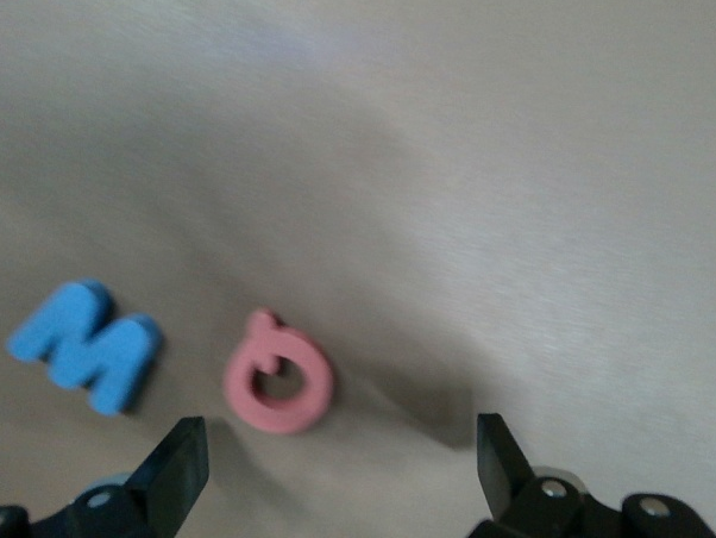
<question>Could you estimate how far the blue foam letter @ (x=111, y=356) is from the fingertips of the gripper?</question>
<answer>About 8 centimetres straight-line.</answer>
